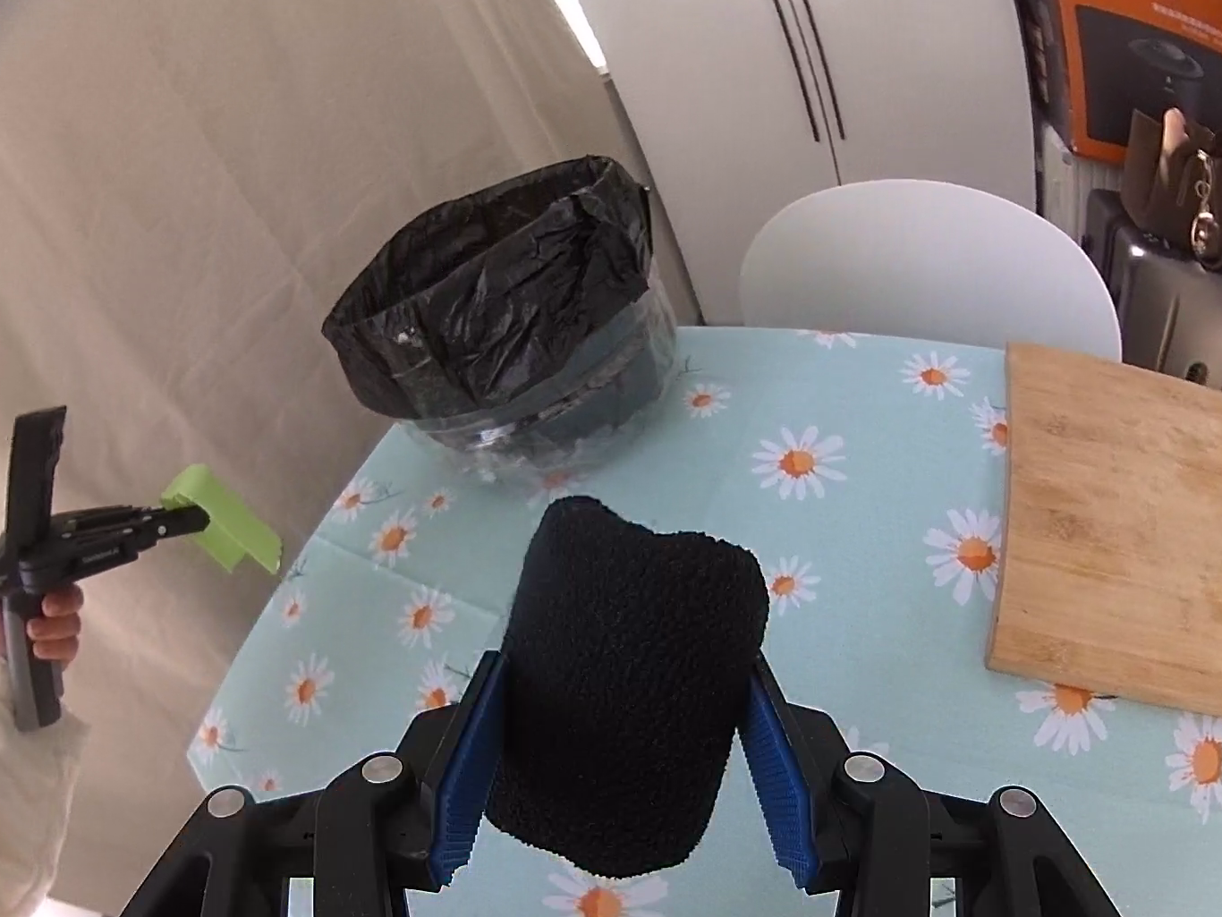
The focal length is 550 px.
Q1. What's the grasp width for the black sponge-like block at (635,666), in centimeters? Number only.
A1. 4.8

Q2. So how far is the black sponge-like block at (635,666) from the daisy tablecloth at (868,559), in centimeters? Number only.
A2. 23.9

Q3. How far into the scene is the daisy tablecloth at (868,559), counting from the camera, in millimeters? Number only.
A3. 290

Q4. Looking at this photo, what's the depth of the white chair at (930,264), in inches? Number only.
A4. 16.3

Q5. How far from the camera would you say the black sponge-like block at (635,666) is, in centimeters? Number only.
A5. 9.6

